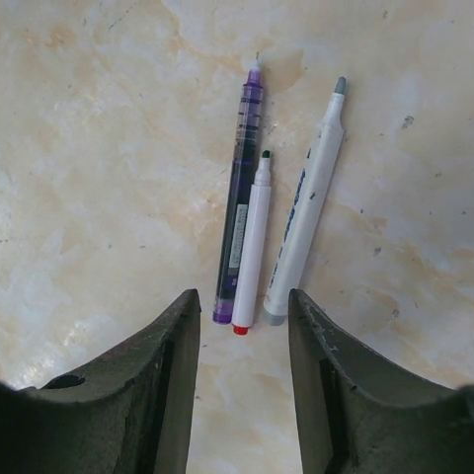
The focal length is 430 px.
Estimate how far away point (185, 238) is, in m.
0.210
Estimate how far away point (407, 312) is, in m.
0.192
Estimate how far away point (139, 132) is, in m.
0.206
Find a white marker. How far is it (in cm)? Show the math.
Pixel: (312, 188)
Edges: (272, 324), (344, 79)
Span in pixels = √((344 - 272)² + (324 - 79)²) = 255 px
True span ≈ 11.0 cm
Distance from the camera = focal length · true span / span in pixels = 430 · 11.0 / 255 = 18.5 cm
